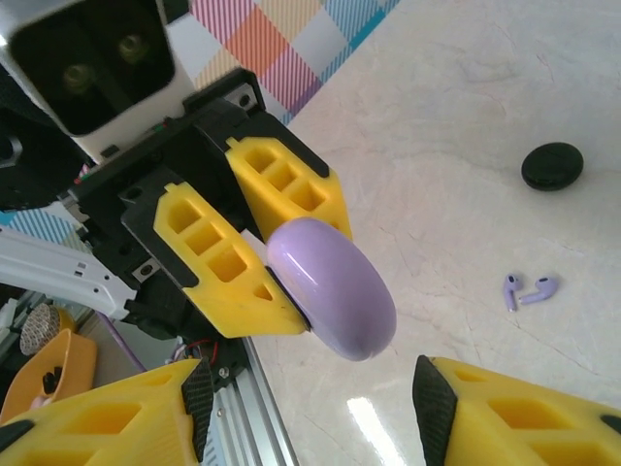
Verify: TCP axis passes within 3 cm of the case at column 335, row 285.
Yes

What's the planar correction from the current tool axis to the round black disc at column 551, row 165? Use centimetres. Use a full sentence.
To line the gripper up with the round black disc at column 551, row 165 in its own frame, it should move 22.3 cm right and 2.4 cm down.

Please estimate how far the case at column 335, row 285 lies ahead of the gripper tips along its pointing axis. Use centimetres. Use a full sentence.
Measured along the approach axis, the fingertips are short of the case at column 335, row 285 by 1.9 cm.

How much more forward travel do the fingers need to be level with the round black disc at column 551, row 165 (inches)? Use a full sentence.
The gripper's remaining advance to be level with the round black disc at column 551, row 165 is 10.8 in.

